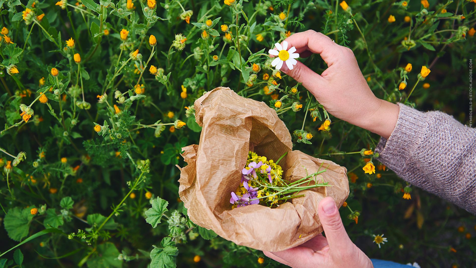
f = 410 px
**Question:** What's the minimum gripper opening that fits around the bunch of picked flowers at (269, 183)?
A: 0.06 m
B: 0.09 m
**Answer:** A

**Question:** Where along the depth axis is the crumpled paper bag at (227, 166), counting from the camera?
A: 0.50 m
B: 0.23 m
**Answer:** A

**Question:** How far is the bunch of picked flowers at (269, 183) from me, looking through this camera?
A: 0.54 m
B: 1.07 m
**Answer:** A

